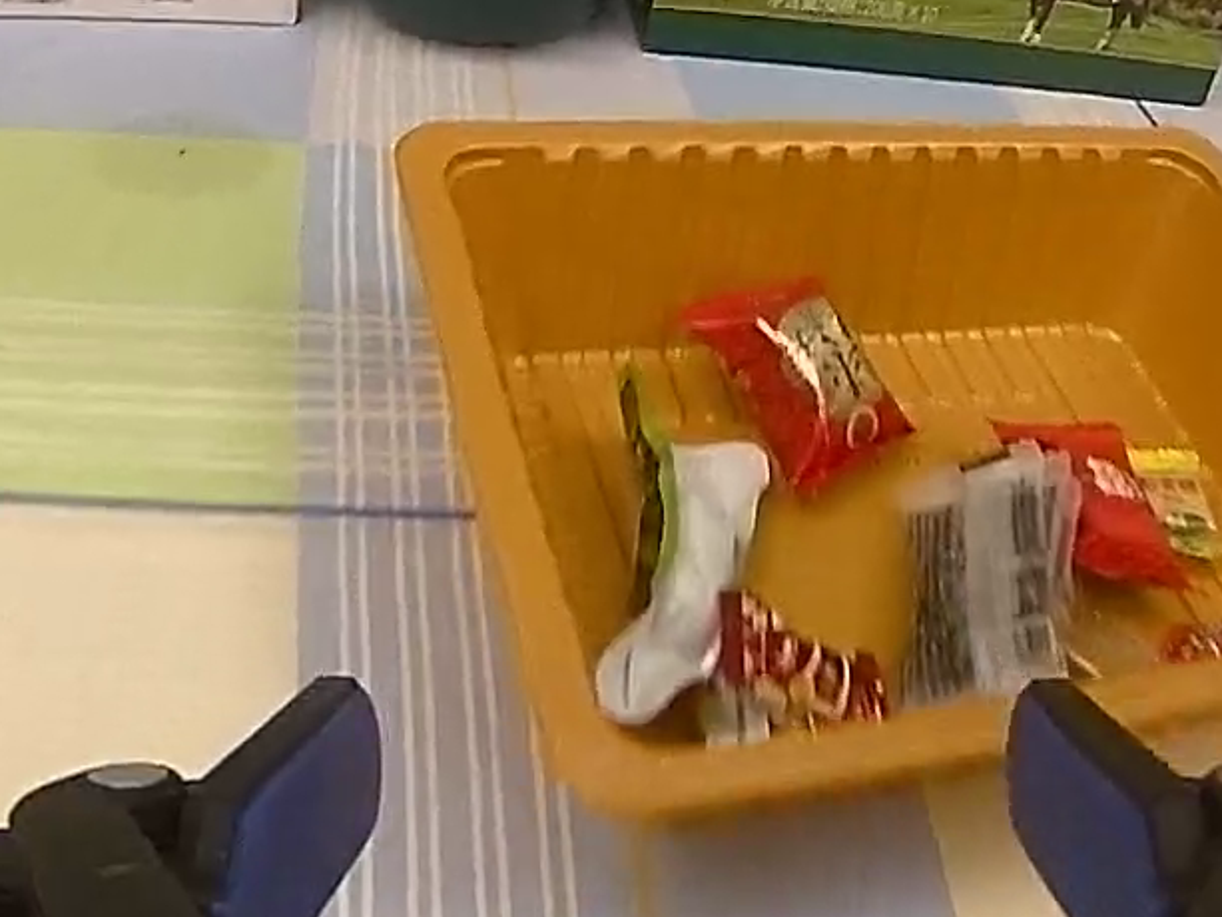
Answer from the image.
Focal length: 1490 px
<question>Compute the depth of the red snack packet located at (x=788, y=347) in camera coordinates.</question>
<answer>40.4 cm.</answer>
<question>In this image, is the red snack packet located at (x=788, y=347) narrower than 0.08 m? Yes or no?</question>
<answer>Yes.</answer>
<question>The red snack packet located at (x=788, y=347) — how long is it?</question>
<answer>5.6 cm.</answer>
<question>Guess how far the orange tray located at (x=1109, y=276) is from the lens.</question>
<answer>48.5 cm.</answer>
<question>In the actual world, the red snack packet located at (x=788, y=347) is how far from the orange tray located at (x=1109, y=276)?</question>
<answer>14.1 cm.</answer>
